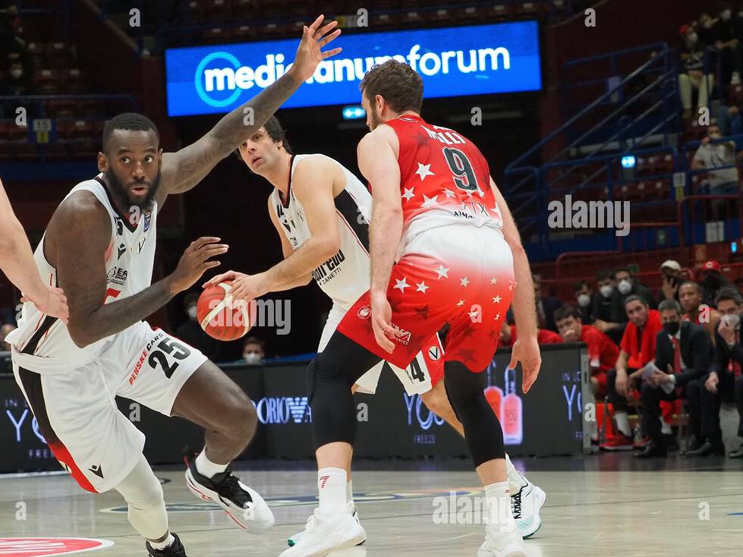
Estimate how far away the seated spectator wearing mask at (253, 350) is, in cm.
1685.2
